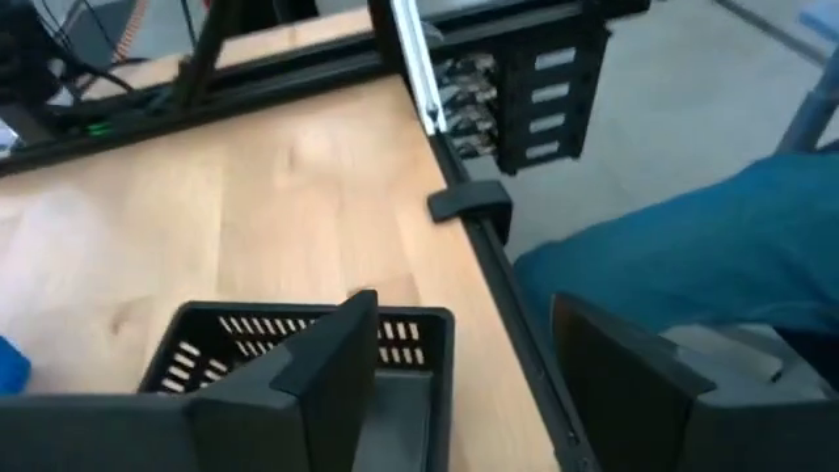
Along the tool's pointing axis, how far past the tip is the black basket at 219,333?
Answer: 0.114 m
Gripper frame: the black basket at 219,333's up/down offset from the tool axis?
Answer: Down by 0.079 m
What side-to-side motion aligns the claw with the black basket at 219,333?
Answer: Left by 0.128 m
